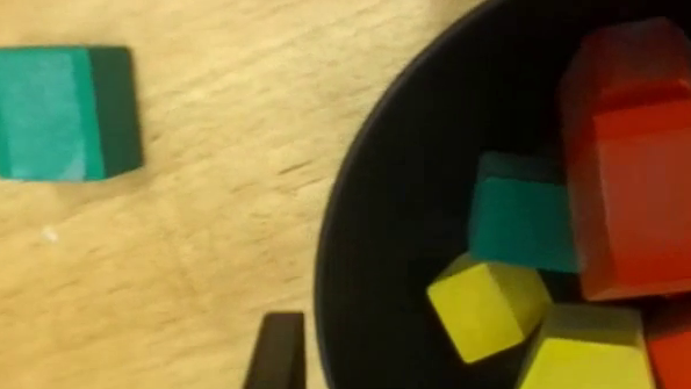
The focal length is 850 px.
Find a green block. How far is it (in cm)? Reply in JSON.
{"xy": [54, 88], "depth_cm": 25.2}
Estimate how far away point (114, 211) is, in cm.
29.1
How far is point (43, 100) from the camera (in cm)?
25.3
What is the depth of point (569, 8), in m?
0.203
